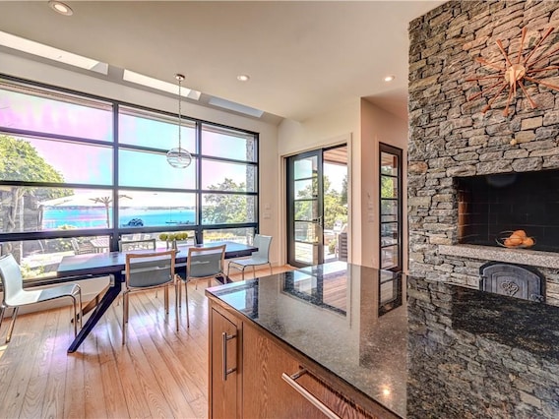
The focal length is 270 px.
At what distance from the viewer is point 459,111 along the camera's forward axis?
2.17 m

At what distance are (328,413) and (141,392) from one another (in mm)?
1737

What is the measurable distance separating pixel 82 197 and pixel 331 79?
3463 mm

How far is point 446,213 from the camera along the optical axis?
89.7 inches

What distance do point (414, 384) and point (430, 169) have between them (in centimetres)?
224

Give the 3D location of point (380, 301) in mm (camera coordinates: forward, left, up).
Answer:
(1043, -399, -363)

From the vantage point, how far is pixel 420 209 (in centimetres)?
245

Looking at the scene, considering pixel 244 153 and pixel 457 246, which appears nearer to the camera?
pixel 457 246

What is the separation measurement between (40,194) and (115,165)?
2.80 feet

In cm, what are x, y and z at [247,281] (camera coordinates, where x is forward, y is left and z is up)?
(133, 15, -36)

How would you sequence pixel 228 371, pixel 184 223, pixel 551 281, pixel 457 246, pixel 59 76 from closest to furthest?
1. pixel 228 371
2. pixel 551 281
3. pixel 457 246
4. pixel 59 76
5. pixel 184 223

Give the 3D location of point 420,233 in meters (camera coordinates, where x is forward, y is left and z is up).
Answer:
(2.45, -1.32, -0.23)

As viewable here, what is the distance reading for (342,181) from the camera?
14.1 ft

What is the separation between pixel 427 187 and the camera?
2.39 metres

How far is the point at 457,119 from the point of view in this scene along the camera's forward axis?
2.19 meters

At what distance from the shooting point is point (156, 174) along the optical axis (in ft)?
13.7

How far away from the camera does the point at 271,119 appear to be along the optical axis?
204 inches

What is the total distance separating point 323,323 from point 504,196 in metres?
2.52

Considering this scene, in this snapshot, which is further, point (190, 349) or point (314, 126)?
point (314, 126)

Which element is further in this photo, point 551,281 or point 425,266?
point 425,266

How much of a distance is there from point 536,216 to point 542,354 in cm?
227

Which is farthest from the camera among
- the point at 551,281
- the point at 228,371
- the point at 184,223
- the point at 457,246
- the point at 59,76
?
the point at 184,223

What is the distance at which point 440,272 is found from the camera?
2316 mm
